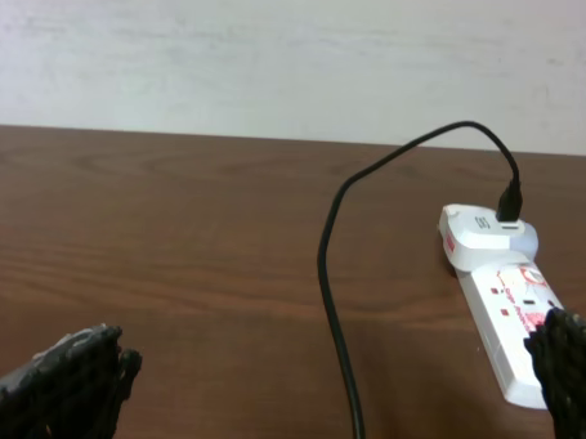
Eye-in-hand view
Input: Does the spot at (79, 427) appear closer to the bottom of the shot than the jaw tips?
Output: yes
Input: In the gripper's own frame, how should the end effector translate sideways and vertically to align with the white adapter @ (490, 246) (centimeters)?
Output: 14.4 to the right; 10.5 down
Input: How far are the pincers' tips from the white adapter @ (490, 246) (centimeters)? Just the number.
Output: 29.3
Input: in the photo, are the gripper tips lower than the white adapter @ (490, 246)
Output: yes
